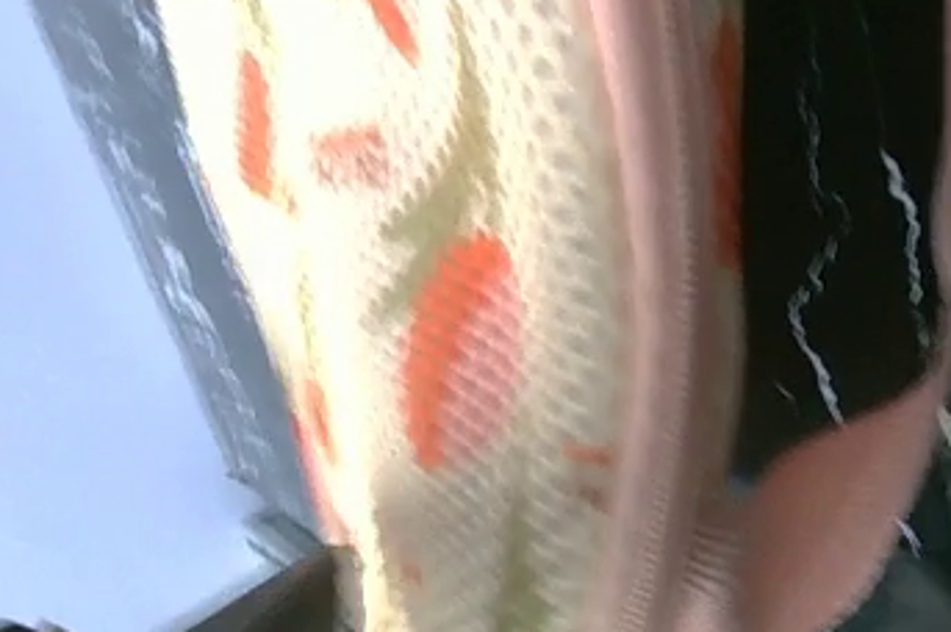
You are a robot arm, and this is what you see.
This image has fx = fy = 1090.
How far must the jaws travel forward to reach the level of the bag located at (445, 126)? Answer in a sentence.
The forward distance from the fingertips along the gripper's axis to the bag located at (445, 126) is 7 millimeters.
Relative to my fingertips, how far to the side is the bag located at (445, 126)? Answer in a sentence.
The left/right displacement of the bag located at (445, 126) relative to the tool tip is 16 millimeters left.
